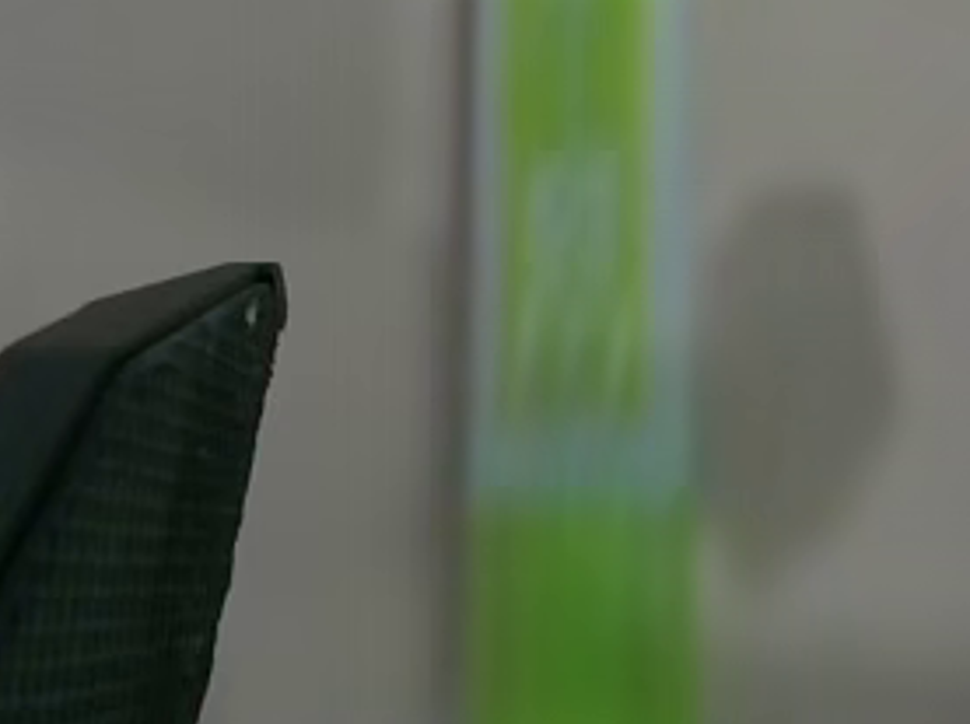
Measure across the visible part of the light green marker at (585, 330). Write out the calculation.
True size ≈ 2.6 cm
Endpoints: (465, 332), (689, 329)
Size in the image = sqrt((689 - 465)^2 + (332 - 329)^2) = 224 px
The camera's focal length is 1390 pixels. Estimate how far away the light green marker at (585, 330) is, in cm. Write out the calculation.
Depth = focal length * true size / size in the image = 1390 * 2.6 / 224 = 16.1 cm
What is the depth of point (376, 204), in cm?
16.4
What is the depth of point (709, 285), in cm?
16.1
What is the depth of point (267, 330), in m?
0.10
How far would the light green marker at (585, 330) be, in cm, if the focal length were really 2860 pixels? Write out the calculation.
Depth = focal length * true size / size in the image = 2860 * 2.6 / 224 = 33.2 cm
